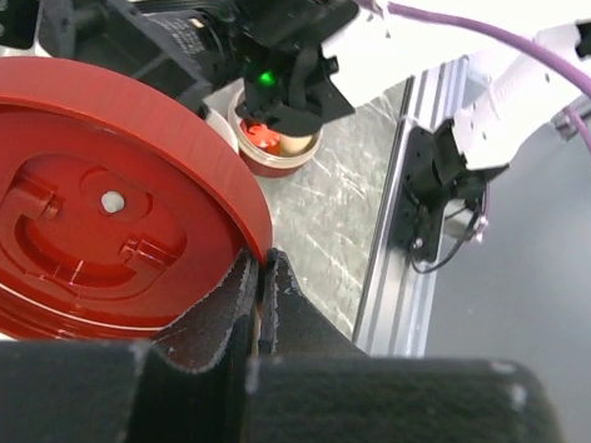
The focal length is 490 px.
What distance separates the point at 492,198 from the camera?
28.75 inches

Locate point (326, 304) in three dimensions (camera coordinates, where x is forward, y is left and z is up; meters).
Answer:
(0.574, -0.035, -0.096)

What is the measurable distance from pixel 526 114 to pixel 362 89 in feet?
0.645

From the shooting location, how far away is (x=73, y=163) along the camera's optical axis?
0.447 feet

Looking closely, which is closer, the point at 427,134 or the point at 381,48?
the point at 381,48

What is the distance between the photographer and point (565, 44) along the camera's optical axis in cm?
36.8

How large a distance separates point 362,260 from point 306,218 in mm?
88

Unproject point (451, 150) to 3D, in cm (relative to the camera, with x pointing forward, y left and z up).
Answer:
(55.8, -17.7, 8.1)

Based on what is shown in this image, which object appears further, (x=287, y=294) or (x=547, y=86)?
(x=547, y=86)

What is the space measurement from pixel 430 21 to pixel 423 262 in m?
0.384

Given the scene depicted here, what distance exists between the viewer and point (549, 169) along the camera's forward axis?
2.631 feet

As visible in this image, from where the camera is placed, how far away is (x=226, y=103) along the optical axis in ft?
2.000

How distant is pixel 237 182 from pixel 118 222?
0.158 ft

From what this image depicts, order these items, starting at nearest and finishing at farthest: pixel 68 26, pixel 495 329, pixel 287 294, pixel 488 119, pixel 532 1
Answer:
pixel 287 294 → pixel 68 26 → pixel 532 1 → pixel 488 119 → pixel 495 329

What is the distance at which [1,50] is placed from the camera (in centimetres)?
52.6

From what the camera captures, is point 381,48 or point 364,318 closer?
point 381,48

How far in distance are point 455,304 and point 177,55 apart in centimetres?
52.5

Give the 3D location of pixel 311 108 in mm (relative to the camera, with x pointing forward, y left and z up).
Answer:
(356, -11, 83)

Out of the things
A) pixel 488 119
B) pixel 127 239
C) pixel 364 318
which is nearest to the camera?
pixel 127 239

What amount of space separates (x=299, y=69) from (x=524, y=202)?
0.555 m

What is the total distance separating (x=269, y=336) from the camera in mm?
84

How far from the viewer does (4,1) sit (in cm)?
25.7

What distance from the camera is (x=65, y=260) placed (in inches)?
6.54
